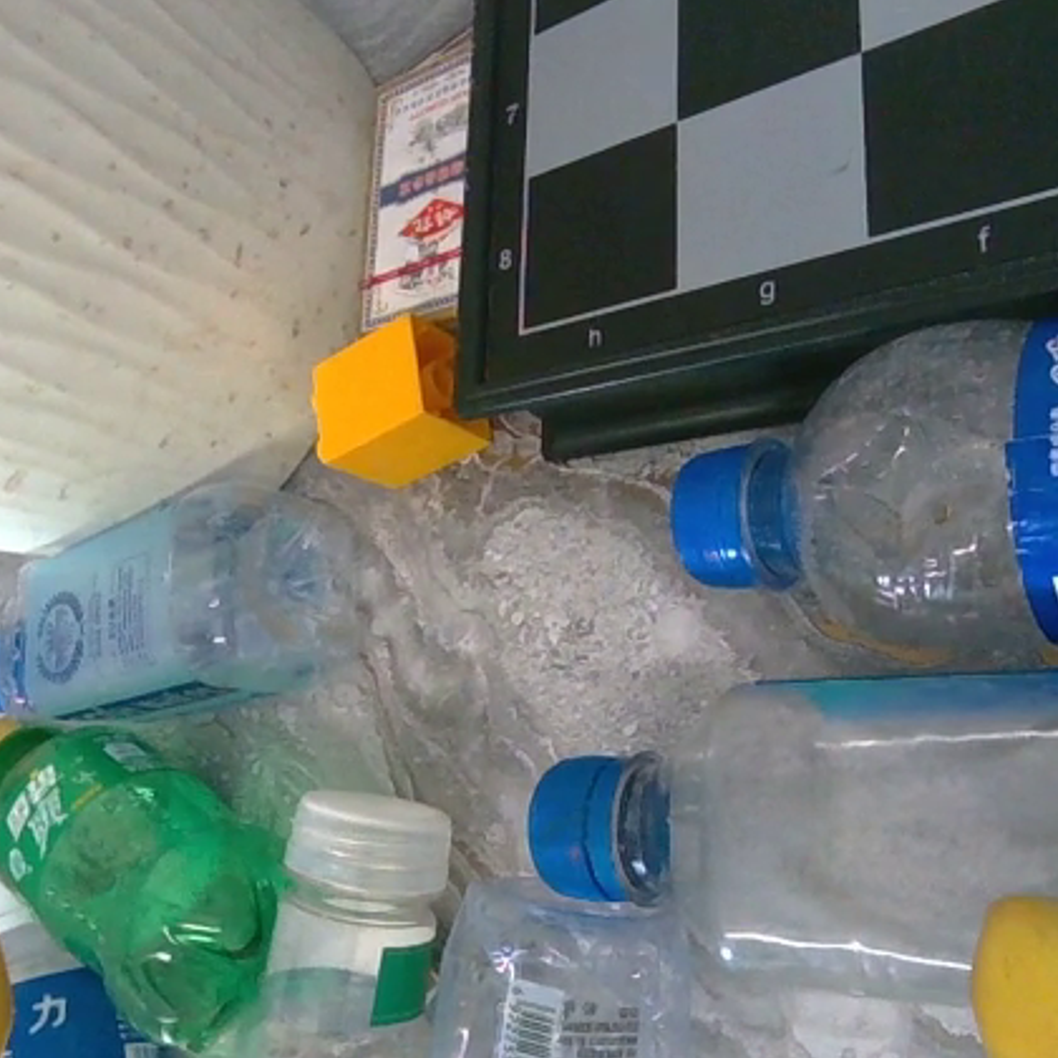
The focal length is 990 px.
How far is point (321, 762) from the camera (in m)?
0.304
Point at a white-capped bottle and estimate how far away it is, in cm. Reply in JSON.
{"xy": [338, 898], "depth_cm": 23.3}
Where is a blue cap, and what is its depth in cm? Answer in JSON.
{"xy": [578, 830], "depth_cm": 20.0}
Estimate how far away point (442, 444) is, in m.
0.279
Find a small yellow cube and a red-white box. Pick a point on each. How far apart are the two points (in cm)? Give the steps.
Small yellow cube: pixel (391, 401), depth ~ 26.7 cm
Red-white box: pixel (421, 190), depth ~ 29.3 cm
Difference in the image plane ~ 6.9 cm
Depth difference = 29.3 - 26.7 = 2.6 cm
Total distance = sqrt(difference in the image plane**2 + depth difference**2) = sqrt(6.9**2 + 2.6**2) = 7.4 cm
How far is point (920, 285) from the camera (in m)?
0.178
